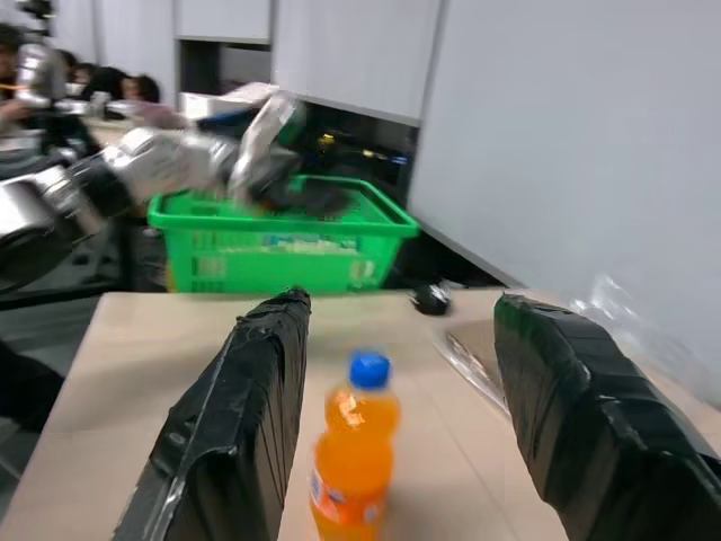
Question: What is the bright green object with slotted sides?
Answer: It is a plastic basket.

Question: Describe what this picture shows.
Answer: Between two black gripper fingers, an orange drink bottle with a blue cap stands on a light tabletop, with a green plastic basket and a silver and black robot arm behind it.

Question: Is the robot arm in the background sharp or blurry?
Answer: Blurry

Question: Roughly how far is the bottle at pixel <355, 450> from the surface at <434, 354> in the actual scene? Report lengths in meters. A rough figure will do.
Answer: 0.31 m.

Question: What's the depth to the bottle at pixel <355, 450>? Report lengths in meters. A rough figure will do.
Answer: 0.30 m.

